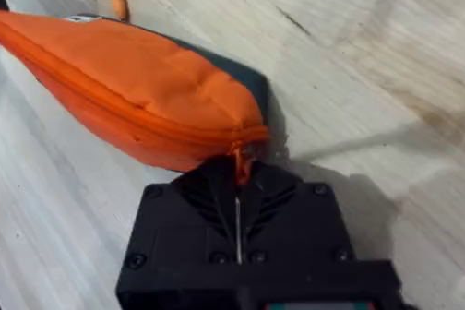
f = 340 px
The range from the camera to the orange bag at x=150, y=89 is 0.191 metres.
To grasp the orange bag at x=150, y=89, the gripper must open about 0.076 metres.
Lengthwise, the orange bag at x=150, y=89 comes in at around 0.170 metres.
